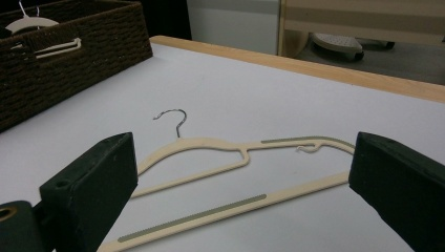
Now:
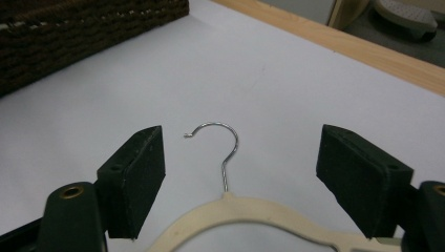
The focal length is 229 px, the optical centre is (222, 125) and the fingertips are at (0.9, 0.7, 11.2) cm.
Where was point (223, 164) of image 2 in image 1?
[177, 127]
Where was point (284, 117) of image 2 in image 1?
[216, 100]
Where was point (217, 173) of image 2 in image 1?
[174, 132]
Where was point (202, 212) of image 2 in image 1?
[165, 148]
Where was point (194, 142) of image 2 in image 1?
[159, 120]
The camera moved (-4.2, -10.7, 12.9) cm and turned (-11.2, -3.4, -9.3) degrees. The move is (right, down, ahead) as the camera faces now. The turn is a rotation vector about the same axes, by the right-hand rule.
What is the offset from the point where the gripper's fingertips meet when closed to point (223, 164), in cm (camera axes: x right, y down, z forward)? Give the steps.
Same point in image 1: (177, 127)
Lens distortion: small
With the camera's turn undone = (177, 127) rotated by (11.2, 3.4, 9.3) degrees = (194, 76)
Shift in y = 76 - 164 = -88 px
Pixels from centre = 76 - 125 = -49 px
Depth = (focal length · move down - pixels from centre · move ahead) / shift = (229 · (-10.7) - (-49) · 12.9) / (-88) = (-2450.3 - (-632.1)) / (-88) = -1818.2 / (-88) = 20.7 cm
Right of the camera = (x - centre x) · depth / focal length = (223 - 222) · 20.7 / 229 = 0.1 cm
Down from the camera = (y - centre y) · depth / focal length = (164 - 125) · 20.7 / 229 = 3.5 cm
From the fingertips = (right, down, depth) - fingertips = (0.1, 3.5, 20.7) - (0.9, 0.7, 11.2) = (-0.8, 2.8, 9.5) cm
Between the fingers? no
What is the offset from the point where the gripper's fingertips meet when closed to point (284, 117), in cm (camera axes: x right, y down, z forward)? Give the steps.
Same point in image 1: (216, 100)
Lens distortion: small
With the camera's turn undone = (216, 100) rotated by (11.2, 3.4, 9.3) degrees = (238, 54)
Shift in y = 54 - 117 = -63 px
Pixels from centre = 54 - 125 = -71 px
Depth = (focal length · move down - pixels from centre · move ahead) / shift = (229 · (-10.7) - (-71) · 12.9) / (-63) = (-2450.3 - (-915.9)) / (-63) = -1534.4 / (-63) = 24.4 cm
Right of the camera = (x - centre x) · depth / focal length = (284 - 222) · 24.4 / 229 = 6.6 cm
Down from the camera = (y - centre y) · depth / focal length = (117 - 125) · 24.4 / 229 = -0.9 cm
From the fingertips = (right, down, depth) - fingertips = (6.6, -0.9, 24.4) - (0.9, 0.7, 11.2) = (5.7, -1.6, 13.2) cm
Between the fingers? no
